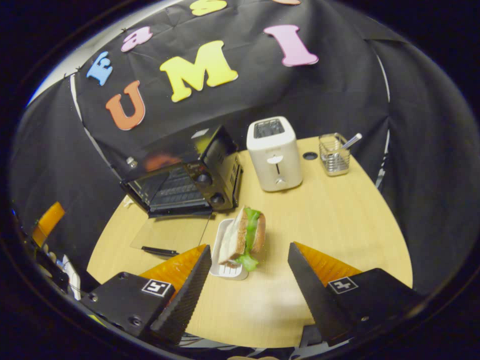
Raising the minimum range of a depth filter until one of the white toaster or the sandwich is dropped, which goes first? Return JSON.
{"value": "the sandwich"}
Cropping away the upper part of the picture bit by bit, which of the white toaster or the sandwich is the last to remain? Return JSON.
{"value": "the sandwich"}
